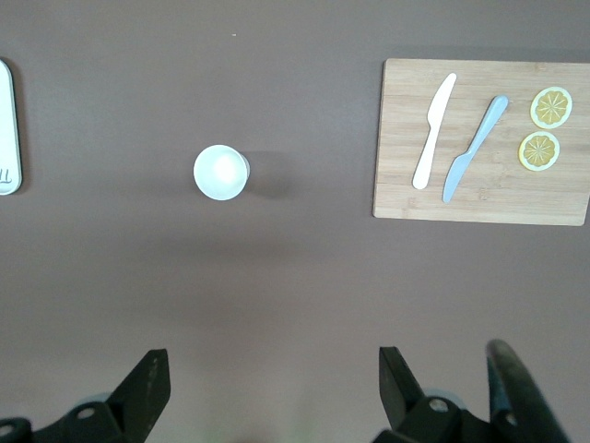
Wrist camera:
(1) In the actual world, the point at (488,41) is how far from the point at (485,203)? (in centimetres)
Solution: 23.8 centimetres
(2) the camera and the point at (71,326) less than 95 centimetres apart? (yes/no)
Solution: yes
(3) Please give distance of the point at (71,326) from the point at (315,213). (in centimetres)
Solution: 49.3 centimetres
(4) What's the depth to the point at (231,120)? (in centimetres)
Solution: 55.9 centimetres
